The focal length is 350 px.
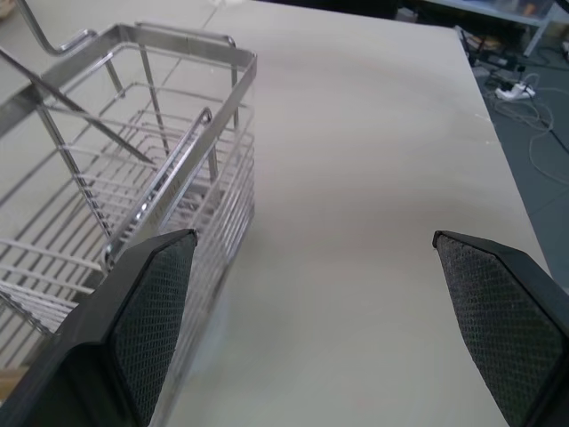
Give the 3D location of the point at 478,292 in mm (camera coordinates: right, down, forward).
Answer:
(44, 18, 80)

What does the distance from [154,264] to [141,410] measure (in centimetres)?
2.8

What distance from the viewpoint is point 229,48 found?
7.37 inches

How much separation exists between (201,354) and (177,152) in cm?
13.6

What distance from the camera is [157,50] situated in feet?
0.648

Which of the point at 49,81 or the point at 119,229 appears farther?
the point at 49,81

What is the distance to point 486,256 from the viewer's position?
7.7 centimetres

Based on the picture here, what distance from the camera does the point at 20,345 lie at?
0.660 ft

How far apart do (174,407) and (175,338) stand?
14.6 centimetres

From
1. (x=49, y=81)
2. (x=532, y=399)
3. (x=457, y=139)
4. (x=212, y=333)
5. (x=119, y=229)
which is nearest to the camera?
(x=532, y=399)

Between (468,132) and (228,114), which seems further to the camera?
(468,132)

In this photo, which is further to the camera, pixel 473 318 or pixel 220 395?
pixel 220 395

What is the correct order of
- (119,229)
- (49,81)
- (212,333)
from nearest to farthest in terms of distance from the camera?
1. (119,229)
2. (49,81)
3. (212,333)

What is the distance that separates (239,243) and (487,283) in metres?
0.210

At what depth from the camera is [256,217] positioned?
0.287 m

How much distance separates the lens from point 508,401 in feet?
0.224

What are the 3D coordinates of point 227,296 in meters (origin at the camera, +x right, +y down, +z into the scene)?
(-0.041, 0.057, 0.245)

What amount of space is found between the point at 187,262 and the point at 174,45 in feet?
0.487

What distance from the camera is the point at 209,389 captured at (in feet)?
0.681

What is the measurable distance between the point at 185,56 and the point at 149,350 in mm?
175

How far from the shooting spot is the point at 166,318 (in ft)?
0.257

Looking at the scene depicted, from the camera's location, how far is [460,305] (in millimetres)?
91

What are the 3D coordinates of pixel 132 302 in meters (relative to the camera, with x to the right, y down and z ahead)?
(-0.027, 0.016, 0.062)
